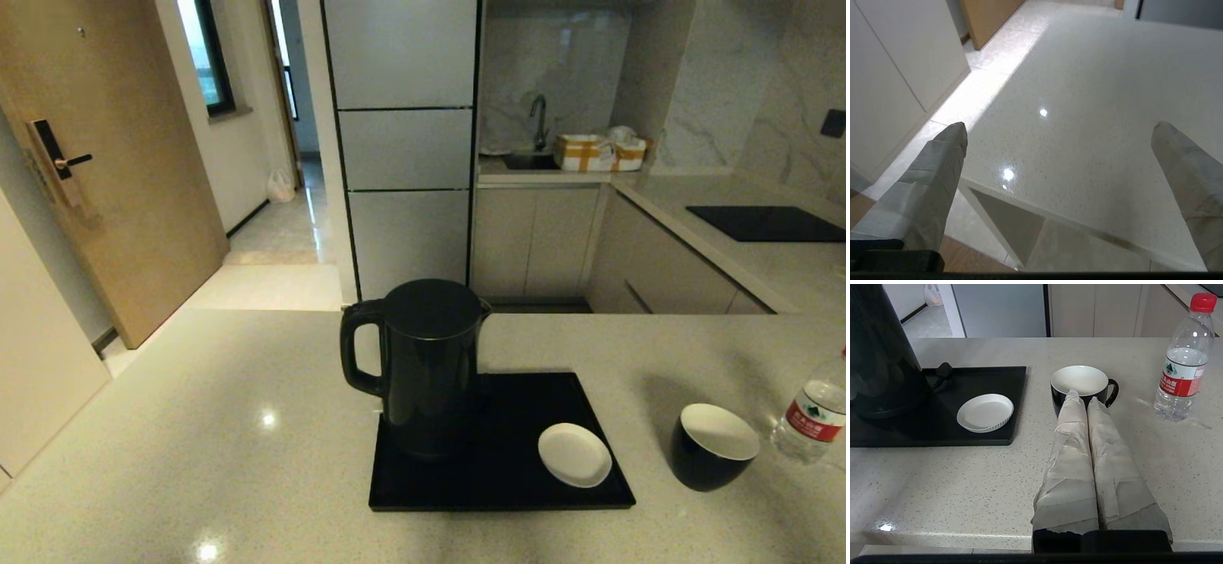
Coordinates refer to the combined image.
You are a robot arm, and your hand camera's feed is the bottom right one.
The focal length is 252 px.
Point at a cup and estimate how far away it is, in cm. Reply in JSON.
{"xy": [1083, 383], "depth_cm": 45.3}
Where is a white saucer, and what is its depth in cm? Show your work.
Position in the image: (985, 413)
Edge pixels: (957, 420), (1014, 406)
Size in pixels = √((1014 - 957)² + (420 - 406)²) = 59 px
Actual size ≈ 10.5 cm
Distance from the camera = focal length · actual size / size in pixels = 252 · 10.5 / 59 = 44.8 cm
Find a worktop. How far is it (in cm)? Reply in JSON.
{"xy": [1203, 471], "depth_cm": 37.3}
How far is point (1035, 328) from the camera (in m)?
1.708
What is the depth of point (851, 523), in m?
0.322
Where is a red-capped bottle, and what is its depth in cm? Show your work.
Position in the image: (1181, 357)
Edge pixels: (1166, 349), (1207, 362)
Size in pixels = √((1207 - 1166)² + (362 - 349)²) = 43 px
Actual size ≈ 6.3 cm
Distance from the camera = focal length · actual size / size in pixels = 252 · 6.3 / 43 = 36.9 cm
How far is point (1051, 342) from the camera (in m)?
0.686
